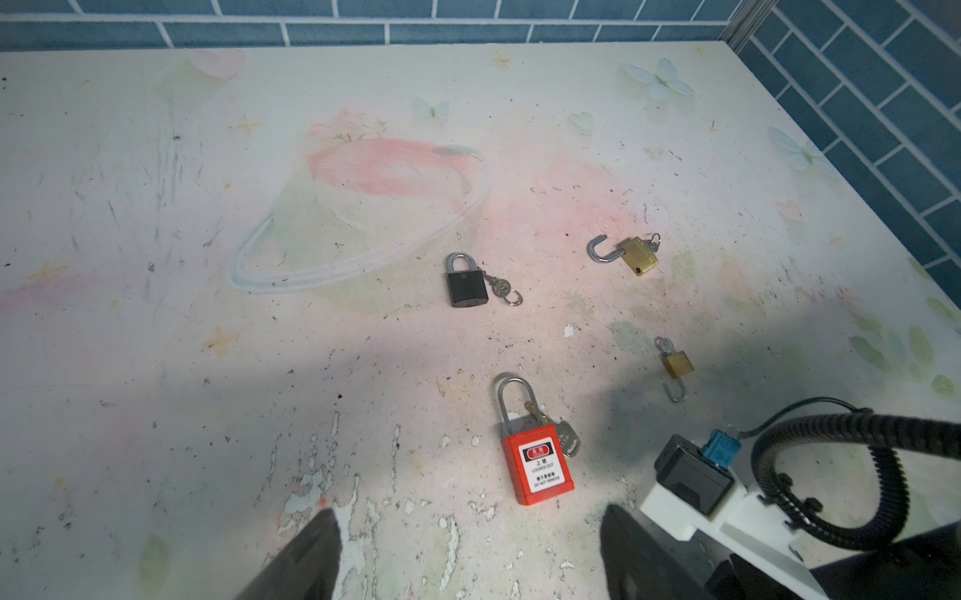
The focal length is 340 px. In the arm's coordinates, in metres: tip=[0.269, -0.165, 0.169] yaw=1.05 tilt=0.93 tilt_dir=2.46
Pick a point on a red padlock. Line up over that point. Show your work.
Red padlock: at (538, 463)
Going straight down, the gripper lands at: (417, 510)
Offset right in the image ≈ 0.084 m
Offset up in the image ≈ 0.027 m
Image right, in the arm's axes = (cos(yaw), sin(yaw)) = (cos(1.05), sin(1.05)) = (0.498, 0.867)
Image up, in the arm's axes = (-sin(yaw), cos(yaw)) = (-0.867, 0.498)
Move = offset right * image right + offset up * image up = 0.084 * (0.498, 0.867) + 0.027 * (-0.867, 0.498) = (0.018, 0.086) m
Target = tip + move = (0.269, -0.165) + (0.018, 0.086) = (0.287, -0.079) m
Distance to move = sqrt(0.018^2 + 0.086^2) = 0.088 m
Lined up to begin with (within 0.02 m)? 0.088 >= 0.02, so no
